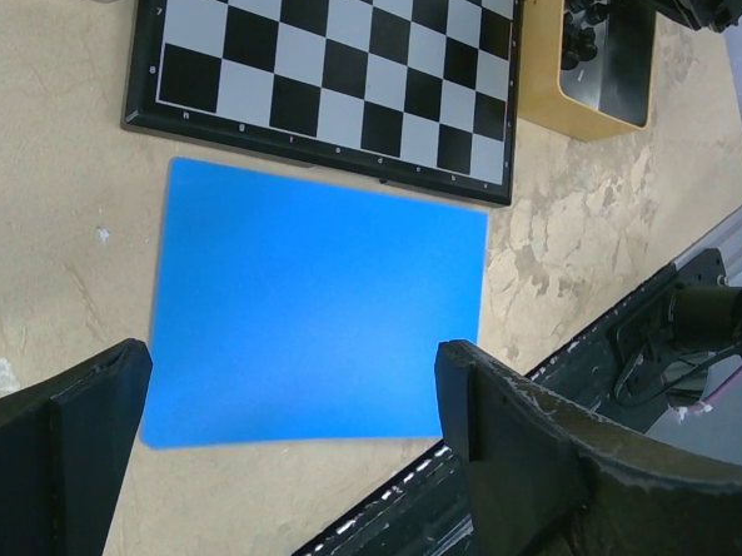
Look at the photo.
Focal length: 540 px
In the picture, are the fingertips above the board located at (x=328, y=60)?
No.

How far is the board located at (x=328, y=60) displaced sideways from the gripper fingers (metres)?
0.009 to the right

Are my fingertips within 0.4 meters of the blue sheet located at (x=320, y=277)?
Yes.

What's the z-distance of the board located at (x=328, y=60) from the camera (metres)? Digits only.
0.330

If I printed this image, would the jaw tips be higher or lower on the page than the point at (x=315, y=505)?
Higher.

